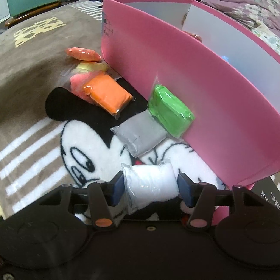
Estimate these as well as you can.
> Looking at this photo, what's the depth of the pink box at (215,103)? Use a full sentence.
In this image, the depth of the pink box at (215,103) is roughly 119 millimetres.
> Compute the depth of the spot at (131,124) in camera coordinates. Use a full sentence.
The spot at (131,124) has a depth from the camera of 171 millimetres.
> Camera-wise, the spot at (45,87) or the white clay packet at (150,185), which is closer? Use a full sentence.
Of the spot at (45,87) and the white clay packet at (150,185), nearest the camera position is the white clay packet at (150,185).
> Is the spot at (251,251) nearer to the point the photo was taken from than the spot at (149,172)?
yes
> Which object, the spot at (225,196) or the spot at (117,181), has more distance to the camera? Use a full sentence.
Of the spot at (225,196) and the spot at (117,181), the more distant from the viewpoint is the spot at (117,181).
> is the camera less than 100 millimetres away from the spot at (182,168)
no
> how far is it the pink box at (215,103) to the spot at (131,124)
Use a full sentence.
The actual distance between the pink box at (215,103) and the spot at (131,124) is close to 89 millimetres.
